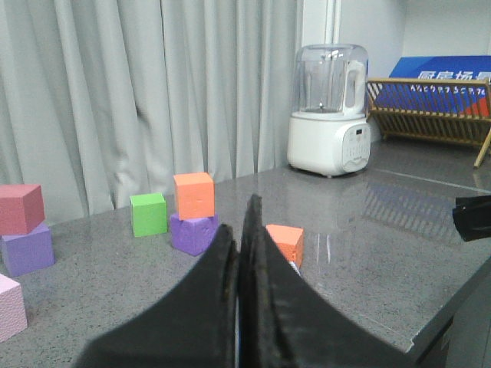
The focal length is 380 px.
<question>Suppose you skip the blender except when it is nearer the camera than the orange cube at <287, 237>. Do you skip the blender?</question>
<answer>Yes</answer>
<question>Pulling a string tight with the block at <21, 199> as the anchor and the blender as the far end, which way does it stretch in the image, left or right?</question>
<answer>Right</answer>
<question>To line the block at <21, 199> up vertically with the blender in the picture, must the block at <21, 199> slide to the right?</question>
<answer>Yes</answer>
<question>If the gripper always grabs whichever remaining object is closest to the camera, would it grab the blender earlier than the block at <21, 199>?</question>
<answer>No</answer>
